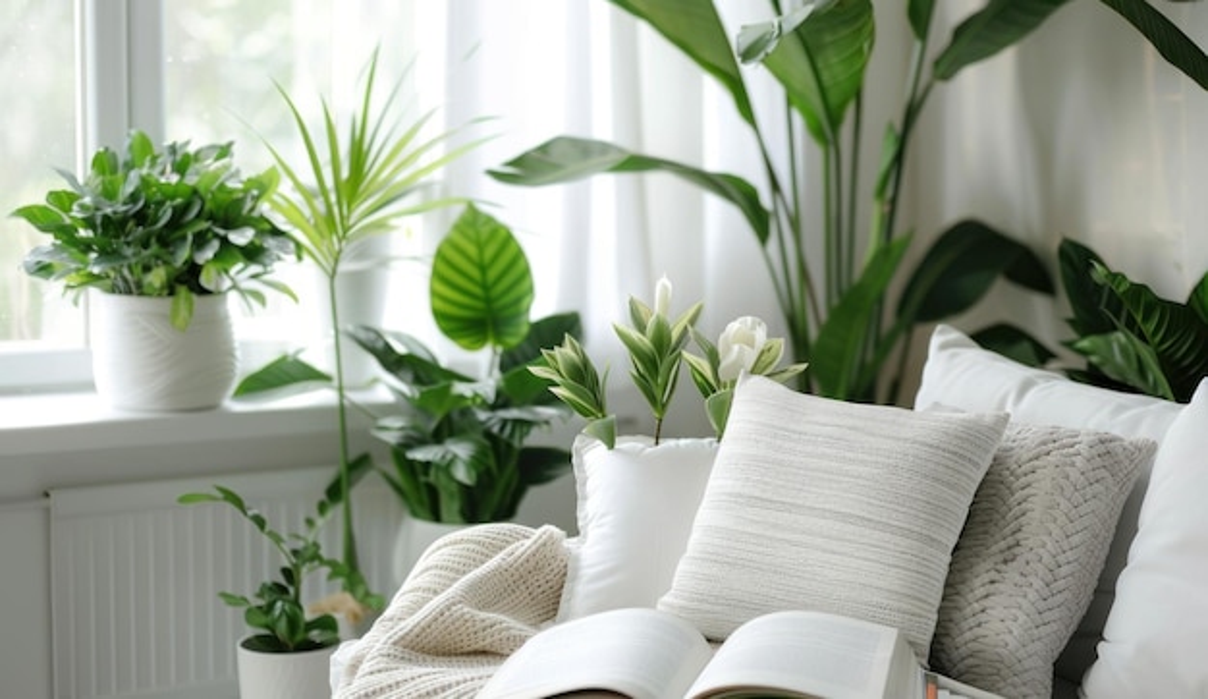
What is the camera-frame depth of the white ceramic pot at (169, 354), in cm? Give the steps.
Edge pixels: (90, 350), (236, 350)
True span parallel to the image plane ≈ 26.6 cm
Span in pixels = 236 − 90 = 146 px
Focal length ≈ 1620 px
Distance = focal length × true span ÷ span in pixels = 1620 × 26.6 ÷ 146 = 295.2 cm
